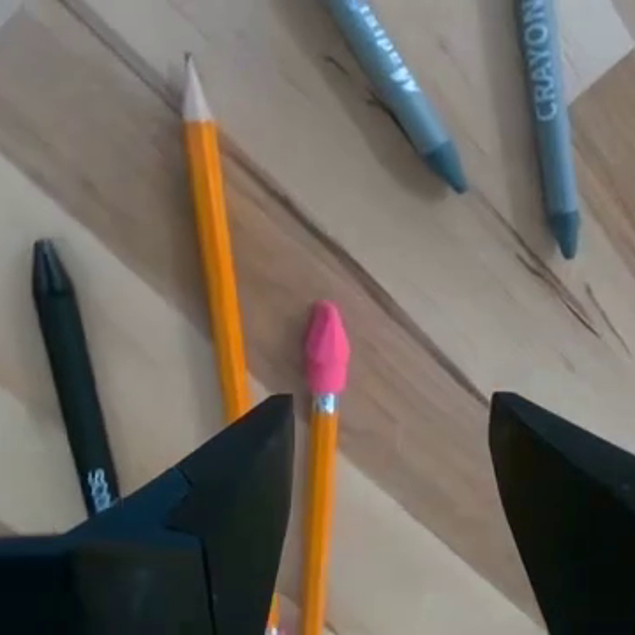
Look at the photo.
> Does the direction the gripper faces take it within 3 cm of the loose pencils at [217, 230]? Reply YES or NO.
NO
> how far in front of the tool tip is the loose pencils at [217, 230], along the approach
~4.4 cm
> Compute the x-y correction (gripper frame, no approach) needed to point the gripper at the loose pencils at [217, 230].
left: 4.2 cm, up: 2.7 cm
